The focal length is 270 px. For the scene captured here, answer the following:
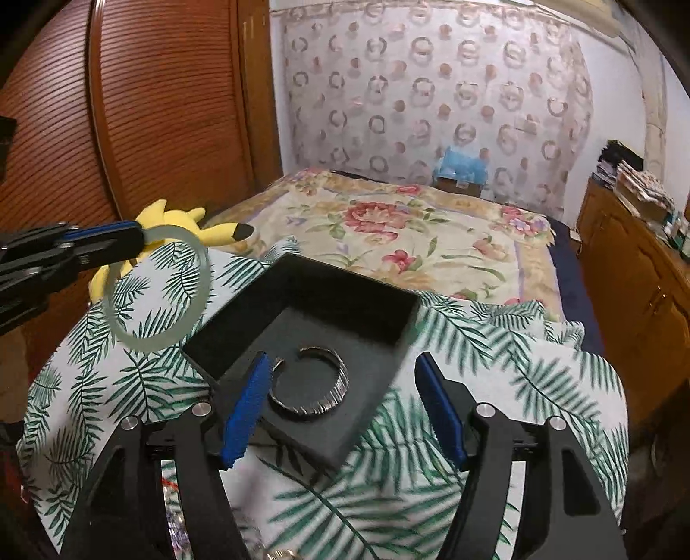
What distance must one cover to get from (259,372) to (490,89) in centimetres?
199.0

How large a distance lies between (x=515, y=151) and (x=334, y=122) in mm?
1365

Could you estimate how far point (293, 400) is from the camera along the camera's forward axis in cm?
18.8

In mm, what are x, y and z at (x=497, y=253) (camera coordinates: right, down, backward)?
(535, -130, -812)

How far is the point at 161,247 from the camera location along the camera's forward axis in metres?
0.38

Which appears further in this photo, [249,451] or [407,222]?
[407,222]

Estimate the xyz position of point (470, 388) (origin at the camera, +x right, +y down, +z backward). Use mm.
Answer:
(101, 78, -185)

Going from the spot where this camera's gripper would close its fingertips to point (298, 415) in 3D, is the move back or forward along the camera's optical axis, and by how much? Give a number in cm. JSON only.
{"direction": "forward", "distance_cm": 5.0}

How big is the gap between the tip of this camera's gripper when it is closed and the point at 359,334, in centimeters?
10.0

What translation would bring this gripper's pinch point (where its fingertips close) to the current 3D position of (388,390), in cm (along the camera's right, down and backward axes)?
(3.2, 3.8, -5.8)

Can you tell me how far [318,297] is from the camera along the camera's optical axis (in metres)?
0.24

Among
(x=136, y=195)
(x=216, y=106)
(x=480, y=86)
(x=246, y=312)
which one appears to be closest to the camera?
(x=246, y=312)

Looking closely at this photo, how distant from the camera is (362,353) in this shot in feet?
0.71

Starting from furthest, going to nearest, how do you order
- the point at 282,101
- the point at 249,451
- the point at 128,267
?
the point at 282,101, the point at 128,267, the point at 249,451

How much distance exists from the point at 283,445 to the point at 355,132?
6.826 feet

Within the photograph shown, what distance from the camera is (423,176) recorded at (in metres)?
1.79

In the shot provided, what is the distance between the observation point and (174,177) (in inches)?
32.70

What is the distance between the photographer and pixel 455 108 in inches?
54.09

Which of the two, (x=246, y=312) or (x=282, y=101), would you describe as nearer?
(x=246, y=312)

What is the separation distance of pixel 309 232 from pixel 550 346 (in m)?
0.85

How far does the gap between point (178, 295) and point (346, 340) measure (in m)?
0.22

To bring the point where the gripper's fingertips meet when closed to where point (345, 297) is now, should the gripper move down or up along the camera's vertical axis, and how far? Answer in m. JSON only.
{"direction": "up", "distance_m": 0.031}

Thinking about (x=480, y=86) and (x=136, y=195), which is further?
(x=480, y=86)

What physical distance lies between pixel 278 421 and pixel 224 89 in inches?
51.63

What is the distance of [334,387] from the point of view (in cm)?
19.4

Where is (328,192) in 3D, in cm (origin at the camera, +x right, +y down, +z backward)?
(-7.3, -46.8, -121.1)

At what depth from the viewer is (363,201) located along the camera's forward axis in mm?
1133
